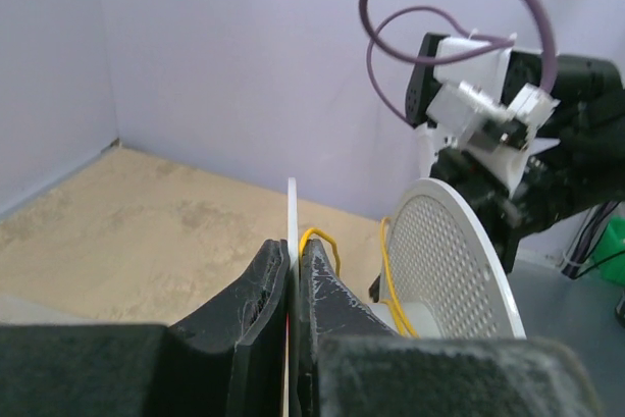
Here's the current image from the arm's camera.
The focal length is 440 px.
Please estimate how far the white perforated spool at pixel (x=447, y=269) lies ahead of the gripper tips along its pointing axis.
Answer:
9 millimeters.
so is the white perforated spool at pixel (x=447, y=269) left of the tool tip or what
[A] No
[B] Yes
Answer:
[A] No
